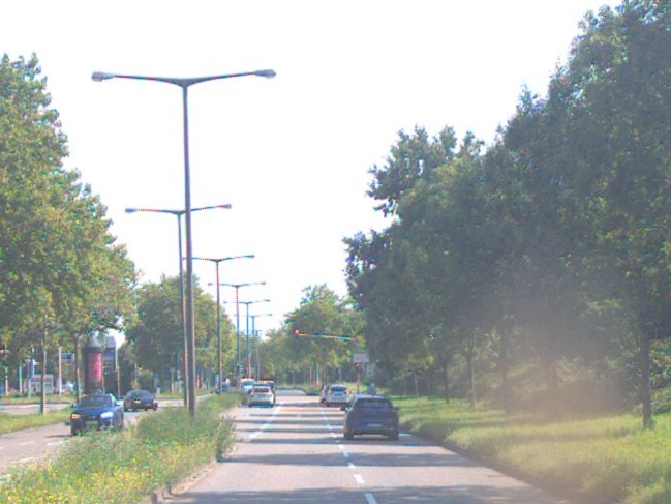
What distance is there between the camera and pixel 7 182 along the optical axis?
6299 cm

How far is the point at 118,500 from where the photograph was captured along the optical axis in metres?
18.8

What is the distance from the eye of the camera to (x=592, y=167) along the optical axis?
25.6m

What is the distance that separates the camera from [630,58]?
1062 inches

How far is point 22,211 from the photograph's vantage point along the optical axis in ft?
213

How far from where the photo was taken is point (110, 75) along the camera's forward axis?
159 ft

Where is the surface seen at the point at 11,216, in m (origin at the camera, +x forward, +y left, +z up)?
(64.24, 12.36, 1.26)

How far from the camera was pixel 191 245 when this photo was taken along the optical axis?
48.4m

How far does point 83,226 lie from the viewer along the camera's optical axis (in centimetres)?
7953

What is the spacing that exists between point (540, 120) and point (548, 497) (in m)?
17.7

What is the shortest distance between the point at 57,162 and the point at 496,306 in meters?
21.2

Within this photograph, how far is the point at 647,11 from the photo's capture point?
1005 inches

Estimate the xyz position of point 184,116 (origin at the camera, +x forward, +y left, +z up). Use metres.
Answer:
(48.53, 4.35, 3.70)

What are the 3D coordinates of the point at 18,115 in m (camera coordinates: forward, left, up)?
(64.39, 12.07, 4.90)
